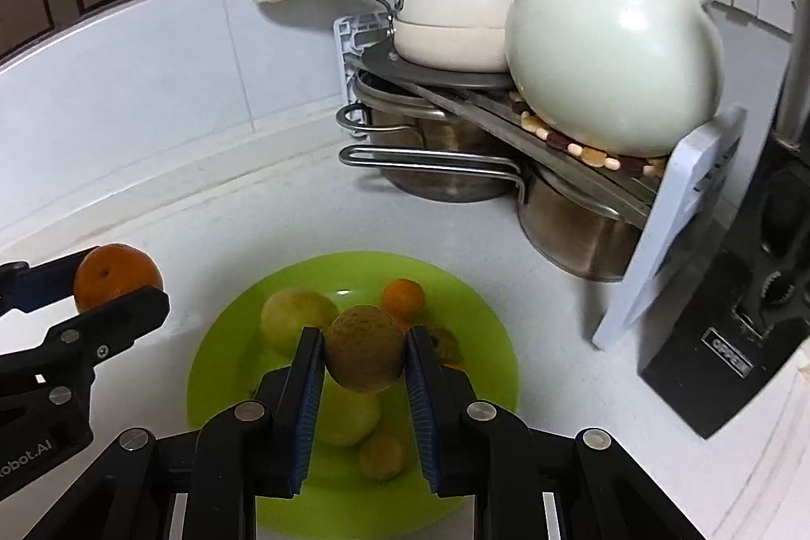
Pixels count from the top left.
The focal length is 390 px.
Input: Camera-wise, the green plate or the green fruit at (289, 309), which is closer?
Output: the green plate
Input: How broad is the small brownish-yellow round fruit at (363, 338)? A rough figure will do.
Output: about 2 centimeters
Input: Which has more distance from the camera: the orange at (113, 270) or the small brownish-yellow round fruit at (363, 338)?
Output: the orange
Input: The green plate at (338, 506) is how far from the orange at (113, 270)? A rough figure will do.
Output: about 16 centimeters
